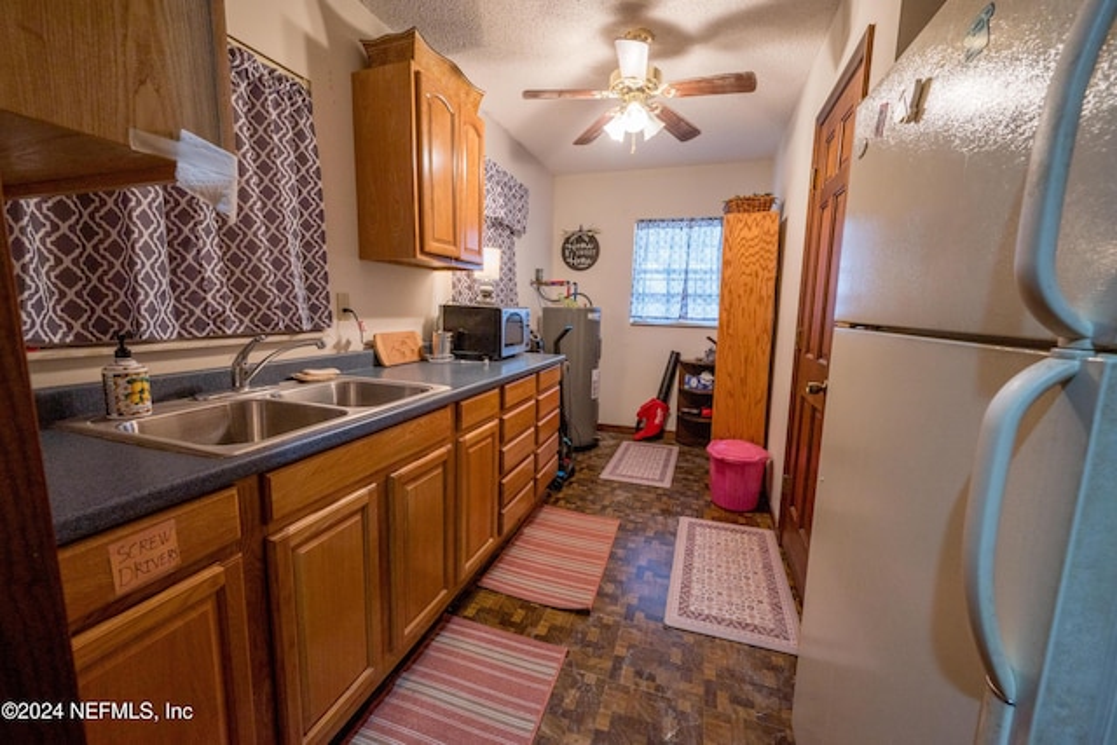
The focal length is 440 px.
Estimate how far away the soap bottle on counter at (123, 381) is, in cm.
108.7
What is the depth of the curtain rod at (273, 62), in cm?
153.9
